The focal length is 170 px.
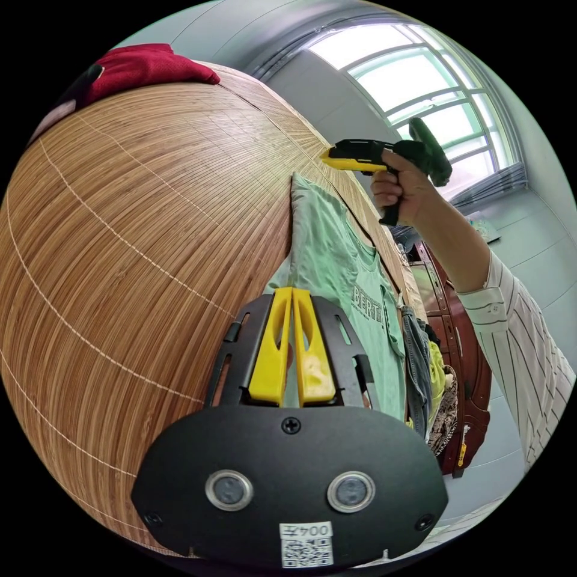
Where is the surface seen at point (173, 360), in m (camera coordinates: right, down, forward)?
(-0.070, 0.039, 0.082)

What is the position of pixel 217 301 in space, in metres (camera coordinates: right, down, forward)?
(-0.053, 0.005, 0.116)

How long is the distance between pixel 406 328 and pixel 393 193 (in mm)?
581

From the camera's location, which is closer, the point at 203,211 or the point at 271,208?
the point at 203,211

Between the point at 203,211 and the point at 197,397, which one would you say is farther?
the point at 203,211

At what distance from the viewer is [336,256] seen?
0.266m

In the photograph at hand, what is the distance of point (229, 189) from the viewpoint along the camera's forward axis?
0.155 metres

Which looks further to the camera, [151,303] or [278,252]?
[278,252]

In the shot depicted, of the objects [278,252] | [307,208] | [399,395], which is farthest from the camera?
[399,395]

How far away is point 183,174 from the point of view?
0.117m

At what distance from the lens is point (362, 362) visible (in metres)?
0.073

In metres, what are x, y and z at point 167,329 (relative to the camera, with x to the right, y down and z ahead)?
(-0.074, 0.021, 0.085)

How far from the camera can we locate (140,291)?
3.08 inches

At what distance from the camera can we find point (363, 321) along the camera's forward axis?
0.301 m

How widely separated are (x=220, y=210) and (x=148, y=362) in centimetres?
13.6

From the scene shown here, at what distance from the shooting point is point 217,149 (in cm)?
15.7

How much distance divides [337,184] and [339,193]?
0.250ft

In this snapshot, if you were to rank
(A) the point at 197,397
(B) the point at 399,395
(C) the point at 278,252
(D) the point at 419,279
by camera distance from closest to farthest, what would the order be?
(A) the point at 197,397 < (C) the point at 278,252 < (B) the point at 399,395 < (D) the point at 419,279

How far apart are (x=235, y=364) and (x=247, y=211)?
0.154 m

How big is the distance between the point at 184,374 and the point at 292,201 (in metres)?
0.239

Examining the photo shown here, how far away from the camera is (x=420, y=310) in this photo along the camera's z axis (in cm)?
108.8

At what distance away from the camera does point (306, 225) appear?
21.5 cm

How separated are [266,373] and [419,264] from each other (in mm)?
1992
